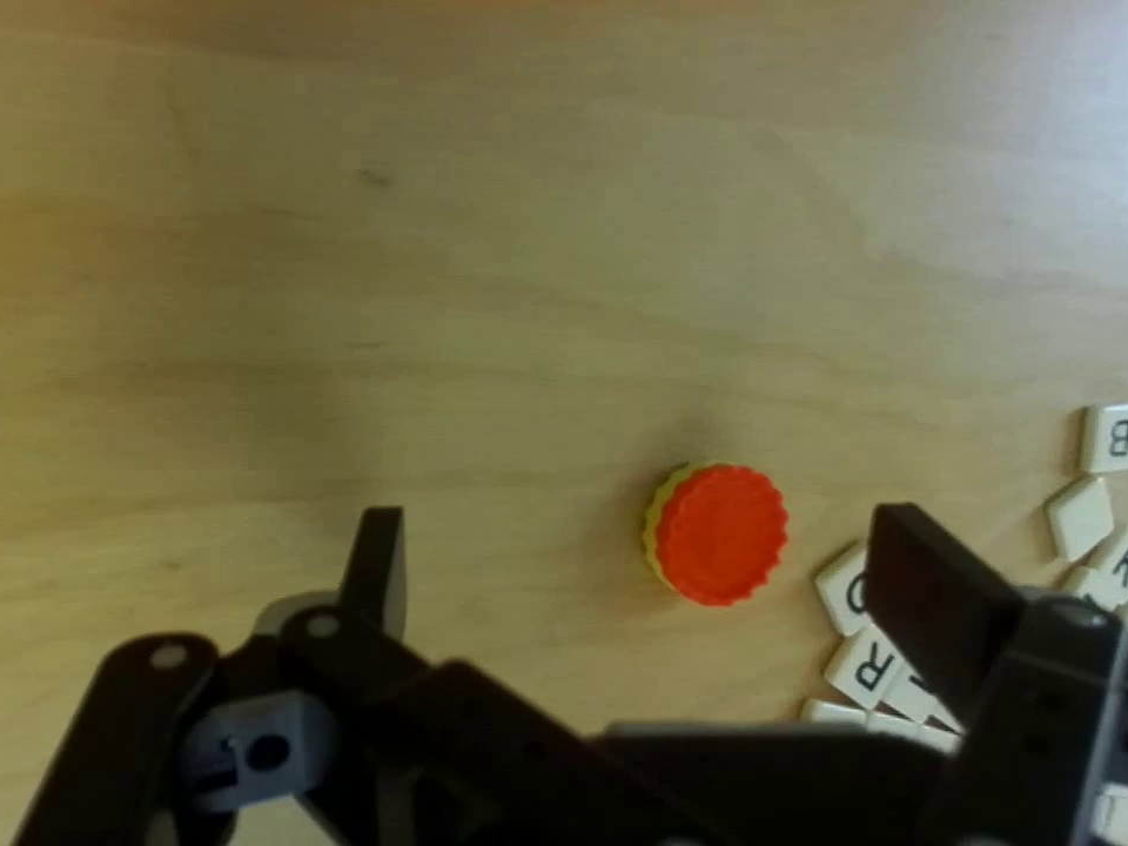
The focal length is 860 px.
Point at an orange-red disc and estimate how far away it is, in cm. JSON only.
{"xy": [726, 536], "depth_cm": 19.0}
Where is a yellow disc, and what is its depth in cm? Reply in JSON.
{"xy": [650, 536], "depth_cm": 19.1}
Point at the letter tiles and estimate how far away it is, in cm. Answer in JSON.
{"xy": [864, 667], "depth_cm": 22.2}
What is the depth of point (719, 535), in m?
0.190
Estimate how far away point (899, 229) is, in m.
0.209
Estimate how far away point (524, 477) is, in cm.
18.3
